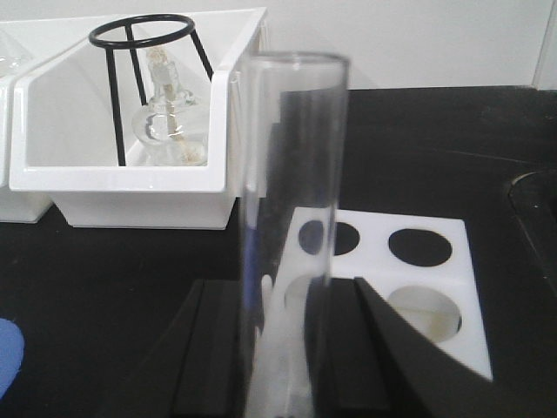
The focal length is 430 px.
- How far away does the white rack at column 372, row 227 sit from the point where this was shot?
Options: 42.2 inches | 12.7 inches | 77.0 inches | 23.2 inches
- 12.7 inches
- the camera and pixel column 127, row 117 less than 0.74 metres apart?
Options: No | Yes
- Yes
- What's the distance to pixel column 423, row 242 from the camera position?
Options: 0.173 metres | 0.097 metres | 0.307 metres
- 0.307 metres
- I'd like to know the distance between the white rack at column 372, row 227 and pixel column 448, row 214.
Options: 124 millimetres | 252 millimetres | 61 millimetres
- 61 millimetres
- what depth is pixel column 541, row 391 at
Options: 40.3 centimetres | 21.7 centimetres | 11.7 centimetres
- 21.7 centimetres
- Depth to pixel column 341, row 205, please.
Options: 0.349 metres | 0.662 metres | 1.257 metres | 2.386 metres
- 0.349 metres
